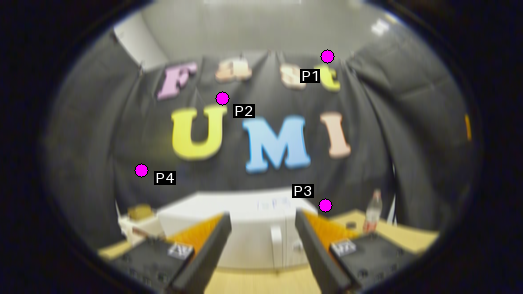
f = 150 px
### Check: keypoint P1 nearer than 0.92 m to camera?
no

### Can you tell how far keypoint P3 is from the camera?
around 0.699 m

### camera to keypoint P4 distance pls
around 0.618 m

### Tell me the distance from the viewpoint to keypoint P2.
around 0.822 m

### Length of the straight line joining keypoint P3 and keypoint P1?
around 2.695 m

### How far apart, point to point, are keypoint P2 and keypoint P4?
around 0.720 m

